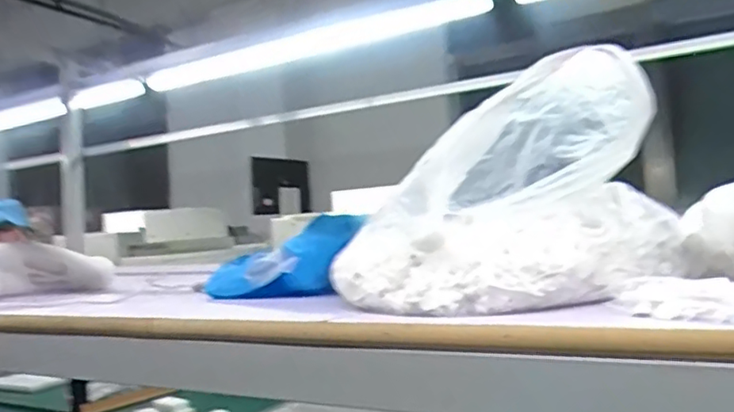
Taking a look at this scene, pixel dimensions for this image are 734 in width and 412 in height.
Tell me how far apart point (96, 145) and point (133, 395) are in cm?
75.4

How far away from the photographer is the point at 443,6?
147.6 centimetres

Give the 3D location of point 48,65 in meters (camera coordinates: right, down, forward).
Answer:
(-0.723, -0.320, 1.368)

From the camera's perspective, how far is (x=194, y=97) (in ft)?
4.68

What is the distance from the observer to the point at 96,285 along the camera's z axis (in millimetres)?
901

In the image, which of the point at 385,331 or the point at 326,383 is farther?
the point at 326,383

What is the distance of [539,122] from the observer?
1.896 feet

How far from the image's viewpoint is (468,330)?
0.38 m

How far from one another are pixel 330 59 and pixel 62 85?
648 millimetres

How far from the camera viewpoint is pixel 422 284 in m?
0.45

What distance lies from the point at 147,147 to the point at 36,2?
48.4cm

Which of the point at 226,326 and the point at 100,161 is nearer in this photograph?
the point at 226,326

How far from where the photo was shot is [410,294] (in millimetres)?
448

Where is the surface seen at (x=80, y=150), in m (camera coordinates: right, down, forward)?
(-0.746, -0.145, 1.566)

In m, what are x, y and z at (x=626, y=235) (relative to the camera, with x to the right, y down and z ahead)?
(0.196, 0.022, 0.455)

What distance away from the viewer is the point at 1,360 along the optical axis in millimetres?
568

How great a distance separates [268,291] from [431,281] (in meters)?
0.28

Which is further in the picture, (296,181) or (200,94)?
(296,181)

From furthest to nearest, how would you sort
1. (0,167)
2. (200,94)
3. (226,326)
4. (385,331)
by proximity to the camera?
(0,167) > (200,94) > (226,326) > (385,331)

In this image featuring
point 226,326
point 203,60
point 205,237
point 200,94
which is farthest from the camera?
point 205,237

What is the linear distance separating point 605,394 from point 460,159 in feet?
3.85

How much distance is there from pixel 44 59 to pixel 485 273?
124.9 centimetres

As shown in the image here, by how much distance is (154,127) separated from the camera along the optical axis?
4.999 ft
